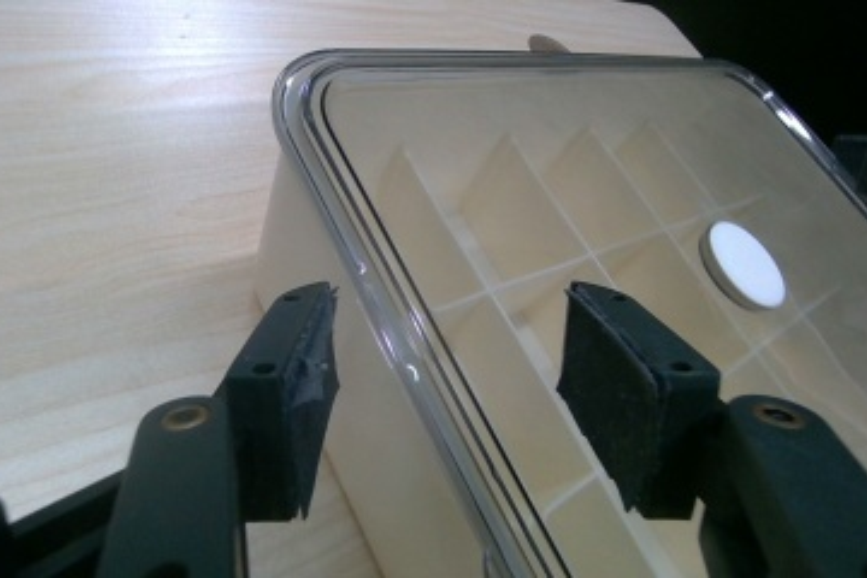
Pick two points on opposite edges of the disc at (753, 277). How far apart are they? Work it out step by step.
Physical size ≈ 3.7 cm
Edge pixels: (706, 230), (781, 305)
Apparent size = √((781 − 706)² + (305 − 230)²) = 106 px
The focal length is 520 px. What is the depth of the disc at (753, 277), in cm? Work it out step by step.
Depth = focal length × physical size ÷ apparent size = 520 × 3.7 ÷ 106 = 18.2 cm
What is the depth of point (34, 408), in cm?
14.7
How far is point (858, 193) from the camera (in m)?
0.263
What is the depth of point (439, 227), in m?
0.182
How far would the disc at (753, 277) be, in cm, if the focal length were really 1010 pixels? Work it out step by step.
Depth = focal length × physical size ÷ apparent size = 1010 × 3.7 ÷ 106 = 35.3 cm
